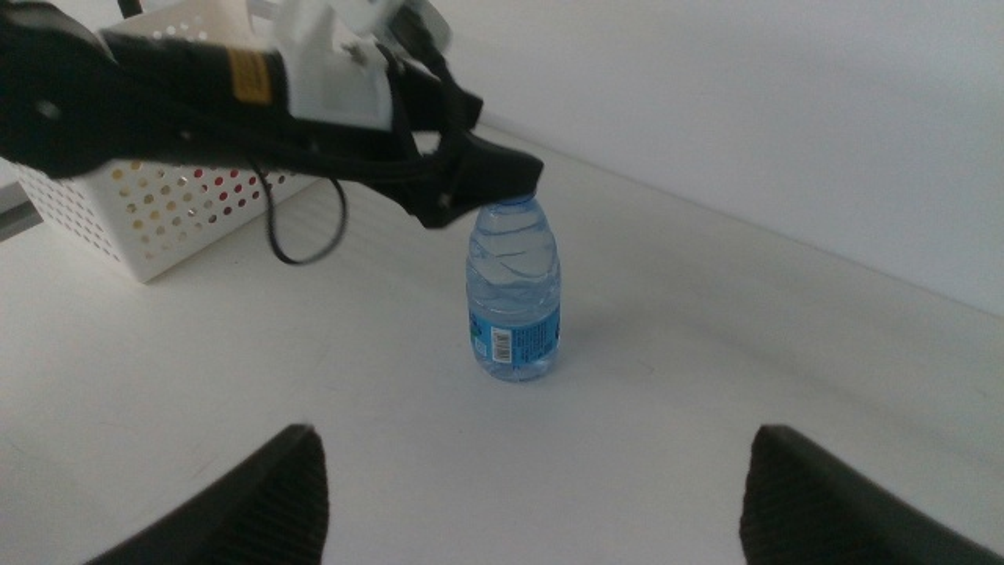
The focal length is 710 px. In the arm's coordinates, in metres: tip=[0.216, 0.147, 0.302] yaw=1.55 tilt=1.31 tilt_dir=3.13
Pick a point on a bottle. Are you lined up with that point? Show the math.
Bottle: at (513, 267)
Spot straight below the gripper: below the image
Offset right in the image ≈ -0.004 m
Offset up in the image ≈ 0.290 m
Image right, in the arm's axes = (cos(yaw), sin(yaw)) = (cos(1.55), sin(1.55)) = (0.021, 1.000)
Image up, in the arm's axes = (-sin(yaw), cos(yaw)) = (-1.000, 0.021)
Move = offset right × image right + offset up × image up = -0.004 × (0.021, 1.000) + 0.290 × (-1.000, 0.021) = (-0.290, 0.002) m
Target = tip + move = (0.216, 0.147) + (-0.290, 0.002) = (-0.074, 0.149) m
Distance to move = √((-0.290)² + 0.002²) = 0.290 m
Lined up (within 0.02 m)? 0.290 ≥ 0.02, so no
